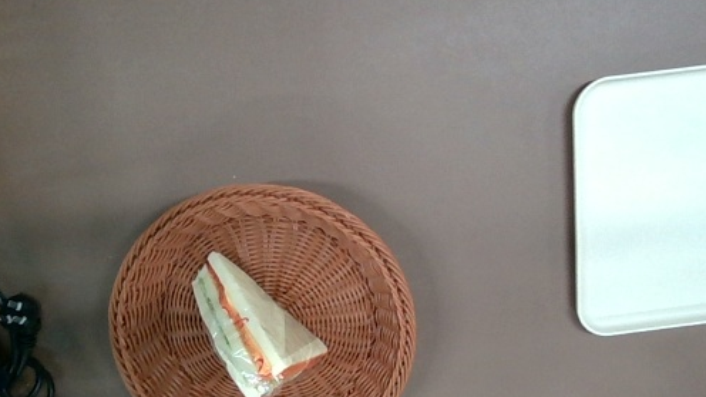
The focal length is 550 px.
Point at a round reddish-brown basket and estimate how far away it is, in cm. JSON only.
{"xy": [346, 269], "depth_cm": 55.5}
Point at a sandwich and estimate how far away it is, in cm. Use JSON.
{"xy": [255, 329], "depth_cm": 47.7}
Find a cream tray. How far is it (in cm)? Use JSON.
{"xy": [701, 184], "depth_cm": 55.2}
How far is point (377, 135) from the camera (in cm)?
53.6
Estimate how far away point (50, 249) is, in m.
0.557
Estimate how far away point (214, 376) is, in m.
0.584
